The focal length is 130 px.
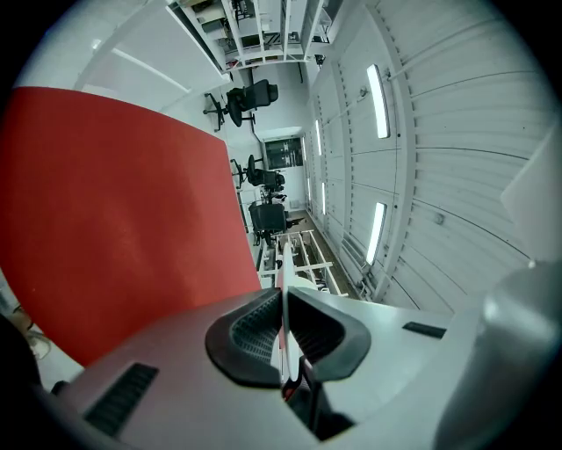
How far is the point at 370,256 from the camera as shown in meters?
2.132

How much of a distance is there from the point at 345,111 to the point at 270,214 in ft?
9.666

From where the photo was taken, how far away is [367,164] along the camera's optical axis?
236.4cm

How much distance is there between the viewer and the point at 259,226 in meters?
2.178

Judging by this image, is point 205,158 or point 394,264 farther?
point 394,264

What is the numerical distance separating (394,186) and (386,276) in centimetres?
159.4

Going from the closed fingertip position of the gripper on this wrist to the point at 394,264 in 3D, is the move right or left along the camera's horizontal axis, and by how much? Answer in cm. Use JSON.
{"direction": "right", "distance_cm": 201.3}

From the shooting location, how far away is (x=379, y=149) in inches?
74.55

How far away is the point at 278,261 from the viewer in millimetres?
3262

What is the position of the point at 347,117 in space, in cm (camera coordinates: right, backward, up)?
(159.5, -246.1, 254.8)

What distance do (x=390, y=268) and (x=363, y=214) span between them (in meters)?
1.369

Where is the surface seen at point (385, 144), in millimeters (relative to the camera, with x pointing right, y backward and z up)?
(1792, -1703, 1355)

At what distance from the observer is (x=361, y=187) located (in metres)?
2.753

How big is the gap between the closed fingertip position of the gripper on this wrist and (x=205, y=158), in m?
0.385

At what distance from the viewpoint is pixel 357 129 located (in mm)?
2300

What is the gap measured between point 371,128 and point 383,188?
3.832 feet

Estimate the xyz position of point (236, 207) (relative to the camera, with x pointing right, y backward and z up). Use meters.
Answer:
(-0.177, -0.523, 0.067)

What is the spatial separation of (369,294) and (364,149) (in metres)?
3.110

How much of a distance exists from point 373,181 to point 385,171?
1.347ft

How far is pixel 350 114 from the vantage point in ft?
7.648

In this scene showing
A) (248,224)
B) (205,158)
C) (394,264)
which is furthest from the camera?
(248,224)

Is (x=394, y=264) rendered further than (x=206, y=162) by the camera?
Yes

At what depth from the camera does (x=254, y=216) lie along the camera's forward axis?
83.35 inches

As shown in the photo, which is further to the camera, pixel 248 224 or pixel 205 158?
pixel 248 224

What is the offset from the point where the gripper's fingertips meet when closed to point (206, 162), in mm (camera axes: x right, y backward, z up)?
(-215, -219, 230)

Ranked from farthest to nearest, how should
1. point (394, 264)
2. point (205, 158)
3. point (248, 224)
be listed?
1. point (248, 224)
2. point (394, 264)
3. point (205, 158)
